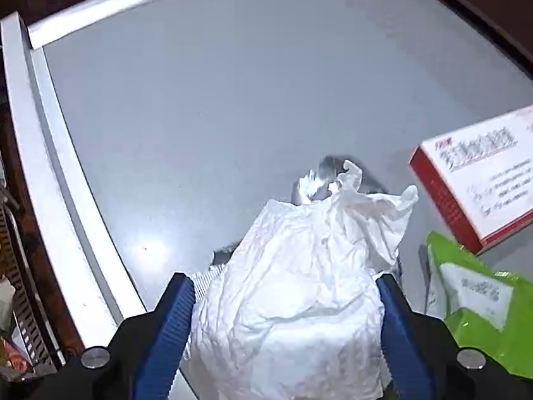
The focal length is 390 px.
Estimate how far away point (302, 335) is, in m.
0.093
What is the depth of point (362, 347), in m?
0.095
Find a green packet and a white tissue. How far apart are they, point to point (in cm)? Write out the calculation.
Green packet: pixel (500, 314), depth ≈ 15.5 cm
White tissue: pixel (286, 371), depth ≈ 9.3 cm
Difference across the image ≈ 10.2 cm
Depth difference = 15.5 - 9.3 = 6.2 cm
Straight-line distance = sqrt(difference across the image^2 + depth difference^2) = sqrt(10.2^2 + 6.2^2) = 11.9 cm
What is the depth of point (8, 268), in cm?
64.5
